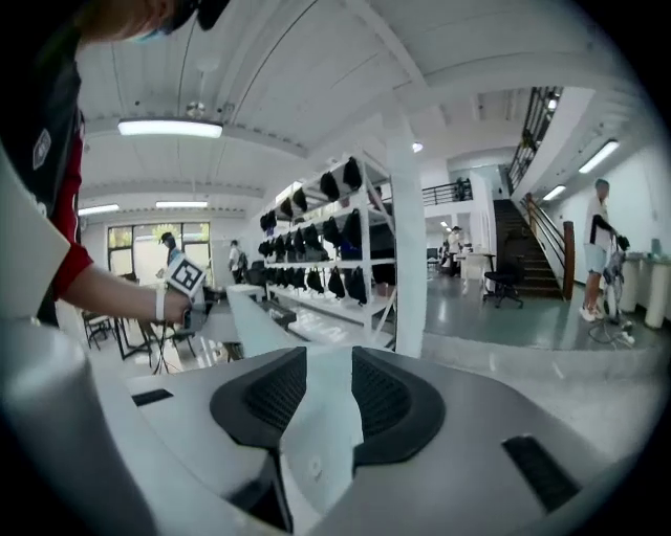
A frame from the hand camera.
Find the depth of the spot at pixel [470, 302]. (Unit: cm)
~196.2 cm
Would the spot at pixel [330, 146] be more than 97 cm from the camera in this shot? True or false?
true
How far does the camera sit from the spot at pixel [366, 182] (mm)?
~1073 mm
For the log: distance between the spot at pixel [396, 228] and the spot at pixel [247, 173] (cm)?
~303.0 cm
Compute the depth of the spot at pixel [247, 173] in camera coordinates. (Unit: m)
~2.644 m
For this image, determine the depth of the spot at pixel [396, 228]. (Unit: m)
~1.357 m
